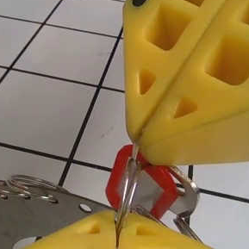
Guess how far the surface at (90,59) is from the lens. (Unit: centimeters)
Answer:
39 centimeters
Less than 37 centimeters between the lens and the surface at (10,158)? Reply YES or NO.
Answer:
YES
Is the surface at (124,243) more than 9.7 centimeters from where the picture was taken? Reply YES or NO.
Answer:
NO
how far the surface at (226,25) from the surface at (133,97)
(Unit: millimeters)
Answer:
27 millimeters
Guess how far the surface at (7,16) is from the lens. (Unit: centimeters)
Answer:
43 centimeters
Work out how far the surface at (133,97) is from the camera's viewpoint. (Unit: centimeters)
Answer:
8 centimeters
